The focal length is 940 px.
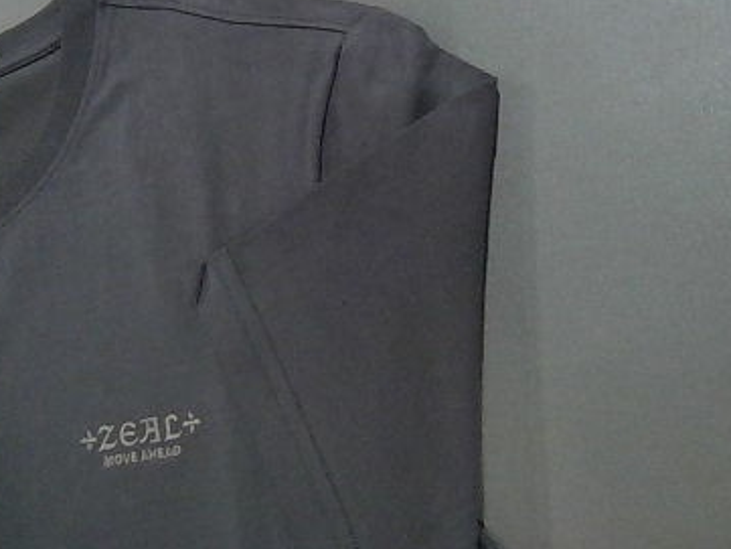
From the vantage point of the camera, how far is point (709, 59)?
1.053ft

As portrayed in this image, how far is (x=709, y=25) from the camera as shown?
0.32 metres

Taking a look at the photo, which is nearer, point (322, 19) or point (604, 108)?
point (604, 108)

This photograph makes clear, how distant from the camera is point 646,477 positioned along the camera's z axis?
306 mm

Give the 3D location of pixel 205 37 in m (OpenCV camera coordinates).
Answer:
(-0.069, -0.102, 0.396)

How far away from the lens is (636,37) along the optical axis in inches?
13.05

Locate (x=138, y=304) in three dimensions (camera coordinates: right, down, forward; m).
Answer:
(-0.093, 0.012, 0.384)

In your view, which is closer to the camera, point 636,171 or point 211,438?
point 636,171

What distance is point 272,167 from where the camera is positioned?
37.3 centimetres

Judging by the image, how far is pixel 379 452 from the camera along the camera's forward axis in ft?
1.10

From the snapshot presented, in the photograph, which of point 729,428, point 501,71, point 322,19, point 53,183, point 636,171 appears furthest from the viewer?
point 53,183

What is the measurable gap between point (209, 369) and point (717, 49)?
0.722 feet

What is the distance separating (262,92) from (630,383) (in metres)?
0.18

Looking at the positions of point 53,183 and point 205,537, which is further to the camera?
point 53,183

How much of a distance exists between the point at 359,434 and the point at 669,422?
106 millimetres

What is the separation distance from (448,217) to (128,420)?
15.1 centimetres

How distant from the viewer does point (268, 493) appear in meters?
0.35

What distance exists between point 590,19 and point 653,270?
3.78 inches

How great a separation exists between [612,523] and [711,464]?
3.7 centimetres

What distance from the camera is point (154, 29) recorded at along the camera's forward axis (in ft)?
1.33

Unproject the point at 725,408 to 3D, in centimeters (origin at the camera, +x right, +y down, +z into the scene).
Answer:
(11.4, 4.2, 30.1)

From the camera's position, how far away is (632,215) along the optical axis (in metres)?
0.32

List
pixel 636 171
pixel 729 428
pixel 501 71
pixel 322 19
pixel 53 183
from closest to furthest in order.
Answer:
1. pixel 729 428
2. pixel 636 171
3. pixel 501 71
4. pixel 322 19
5. pixel 53 183
